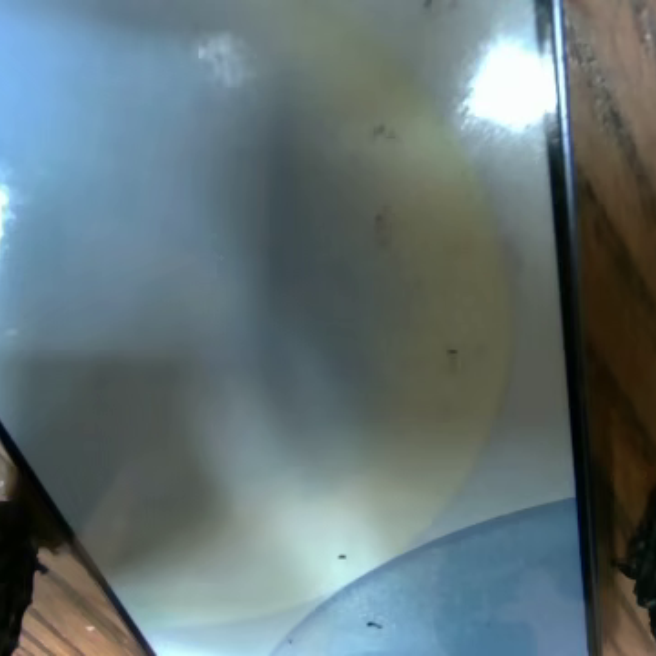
Question: Sideways and up-down adjustment to point the claw at the phone at (212, 210)? [centimeters] Round it.
Answer: left: 1 cm; up: 5 cm

